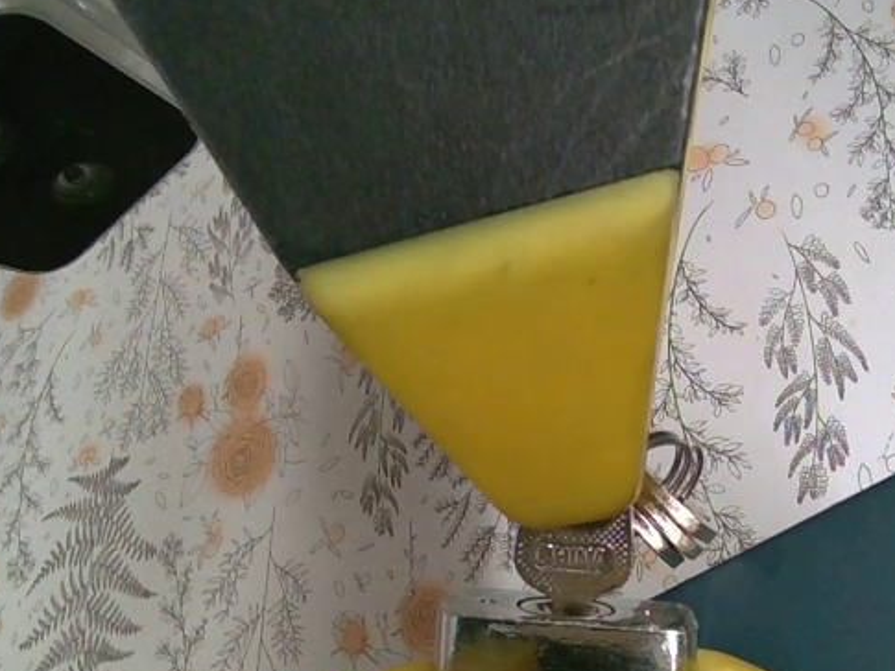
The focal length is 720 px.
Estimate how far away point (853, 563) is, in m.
0.10
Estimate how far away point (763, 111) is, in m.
0.31
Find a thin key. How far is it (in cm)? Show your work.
Position in the image: (576, 563)
Edge pixels: (518, 575), (631, 556)
Apparent size = √((631 - 518)² + (575 - 556)²) = 115 px
Actual size ≈ 1.4 cm
Depth = focal length · actual size / apparent size = 720 · 1.4 / 115 = 8.8 cm
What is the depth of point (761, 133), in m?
0.31
